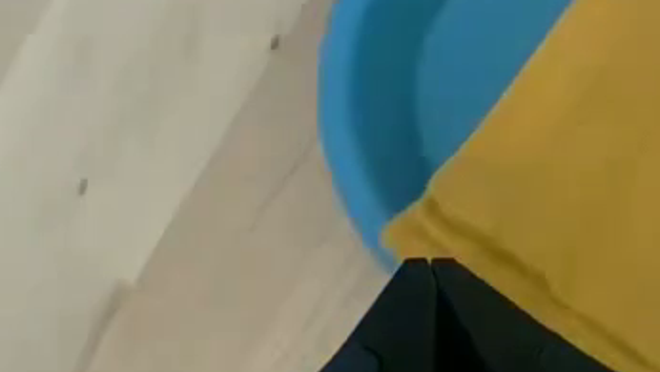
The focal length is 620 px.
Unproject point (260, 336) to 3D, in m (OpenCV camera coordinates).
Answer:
(-0.020, 0.043, 0.179)

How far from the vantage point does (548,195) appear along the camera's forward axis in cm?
14.3

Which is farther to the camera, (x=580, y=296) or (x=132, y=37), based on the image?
(x=132, y=37)

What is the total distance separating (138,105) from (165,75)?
13 millimetres

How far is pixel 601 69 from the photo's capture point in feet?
0.470

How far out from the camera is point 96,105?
0.679 ft

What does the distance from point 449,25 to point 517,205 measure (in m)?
0.053

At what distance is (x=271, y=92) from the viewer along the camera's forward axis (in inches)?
7.37

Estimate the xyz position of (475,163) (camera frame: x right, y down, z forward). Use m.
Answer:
(0.035, -0.006, 0.146)

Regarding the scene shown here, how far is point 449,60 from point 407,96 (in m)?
0.015

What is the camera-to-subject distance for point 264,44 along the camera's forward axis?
189mm

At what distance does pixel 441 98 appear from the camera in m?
0.163

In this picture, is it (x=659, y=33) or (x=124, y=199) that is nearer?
(x=659, y=33)

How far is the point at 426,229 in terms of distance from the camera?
0.145 metres

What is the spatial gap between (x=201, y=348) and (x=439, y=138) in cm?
9.2

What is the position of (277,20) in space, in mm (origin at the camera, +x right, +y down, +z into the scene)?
(-16, -51, 188)

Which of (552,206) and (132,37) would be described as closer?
(552,206)

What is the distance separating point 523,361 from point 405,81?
4.23 inches

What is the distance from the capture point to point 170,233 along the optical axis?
0.192 metres

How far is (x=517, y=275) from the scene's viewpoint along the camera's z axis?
0.142 meters
